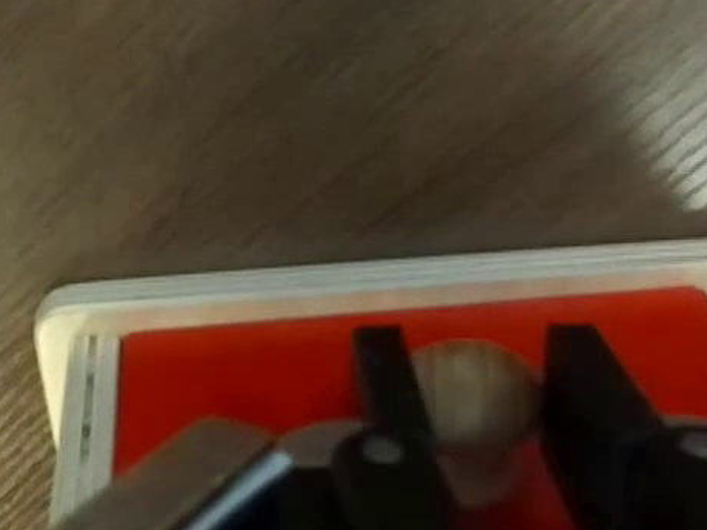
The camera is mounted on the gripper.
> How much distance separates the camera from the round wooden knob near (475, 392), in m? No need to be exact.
0.15 metres
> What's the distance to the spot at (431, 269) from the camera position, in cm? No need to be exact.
22 centimetres
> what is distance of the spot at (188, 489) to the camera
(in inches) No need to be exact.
5 inches
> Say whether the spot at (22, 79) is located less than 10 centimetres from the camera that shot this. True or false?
false
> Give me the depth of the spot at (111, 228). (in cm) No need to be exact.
21 centimetres
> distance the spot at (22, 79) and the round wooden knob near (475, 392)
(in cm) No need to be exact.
10 centimetres
